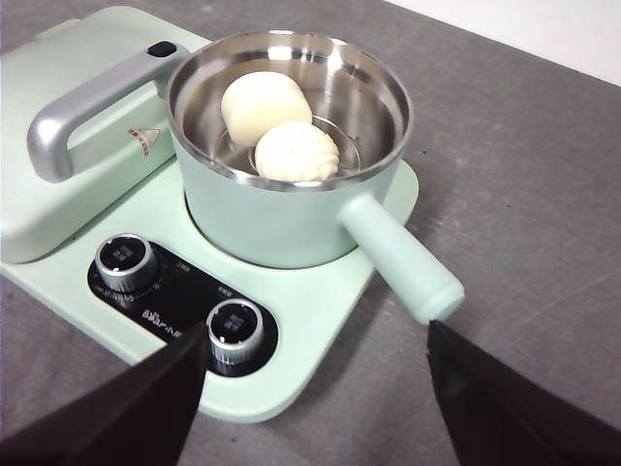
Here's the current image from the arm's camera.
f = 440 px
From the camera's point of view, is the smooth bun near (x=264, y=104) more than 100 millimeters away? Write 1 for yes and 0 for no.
1

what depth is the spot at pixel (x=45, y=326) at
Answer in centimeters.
31.4 centimeters

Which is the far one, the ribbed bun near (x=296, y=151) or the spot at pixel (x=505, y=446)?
The ribbed bun near (x=296, y=151)

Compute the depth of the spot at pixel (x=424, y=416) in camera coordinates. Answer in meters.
0.306 meters

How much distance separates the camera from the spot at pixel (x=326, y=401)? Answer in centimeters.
30.4 centimeters

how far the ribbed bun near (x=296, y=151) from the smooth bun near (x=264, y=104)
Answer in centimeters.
4.8 centimeters

